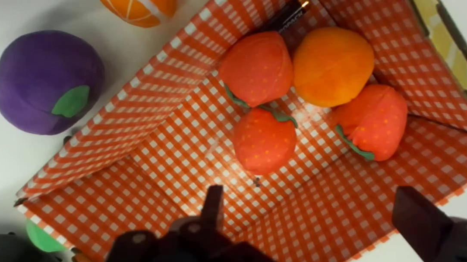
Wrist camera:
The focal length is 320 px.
Prompt: Planning a pinch grasp: is the strawberry at pixel [264, 135] narrower than the 3 cm finger gap?
1) No
2) Yes
Response: 1

Prompt: Tell me the width of the orange toy at pixel [333, 54] in the real world.
1) 2.9 cm
2) 5.4 cm
Response: 2

Prompt: The strawberry at pixel [264, 135] is how far from the orange toy at pixel [333, 54]?
1) 4.0 cm
2) 7.2 cm
Response: 2

